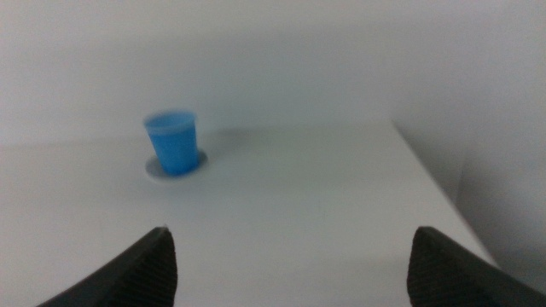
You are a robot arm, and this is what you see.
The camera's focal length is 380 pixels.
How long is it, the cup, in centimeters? 9.3 cm.
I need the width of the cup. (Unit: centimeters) Approximately 5.8 cm.
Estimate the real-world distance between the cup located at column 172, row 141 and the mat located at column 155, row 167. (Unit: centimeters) The distance is about 8.3 cm.
